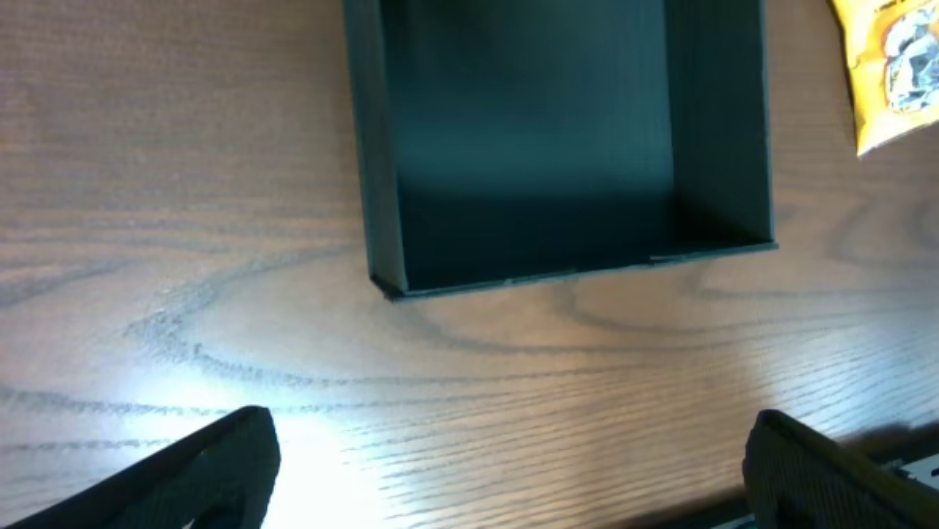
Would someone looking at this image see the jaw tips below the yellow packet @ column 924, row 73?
yes

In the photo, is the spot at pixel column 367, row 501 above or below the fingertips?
below

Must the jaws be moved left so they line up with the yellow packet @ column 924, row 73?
no

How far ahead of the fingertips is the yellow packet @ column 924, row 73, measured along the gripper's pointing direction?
12.3 in

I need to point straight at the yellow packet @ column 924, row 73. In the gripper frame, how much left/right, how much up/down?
right by 11.7 in and up by 1.1 in

